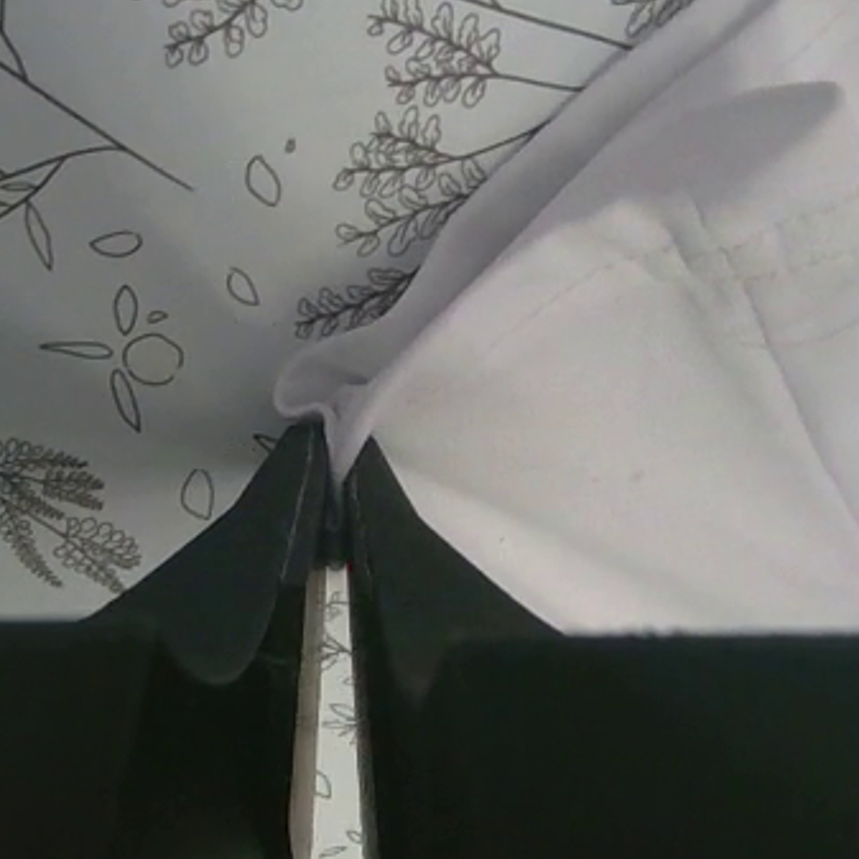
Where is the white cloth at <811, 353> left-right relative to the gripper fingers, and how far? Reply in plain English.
From here, 79 mm to the right.
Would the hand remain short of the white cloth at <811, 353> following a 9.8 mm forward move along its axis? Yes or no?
Yes
